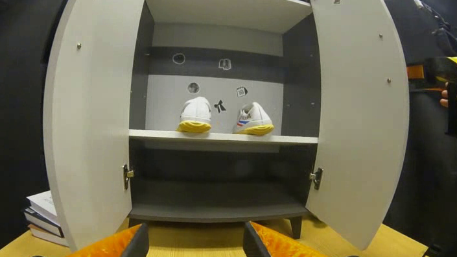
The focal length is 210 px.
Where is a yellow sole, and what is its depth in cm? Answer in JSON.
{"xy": [193, 126], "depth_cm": 39.9}
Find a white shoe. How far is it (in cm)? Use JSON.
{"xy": [253, 123], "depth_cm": 42.4}
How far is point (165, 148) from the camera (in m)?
0.66
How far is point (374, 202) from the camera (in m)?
0.25
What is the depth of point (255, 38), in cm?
63.8
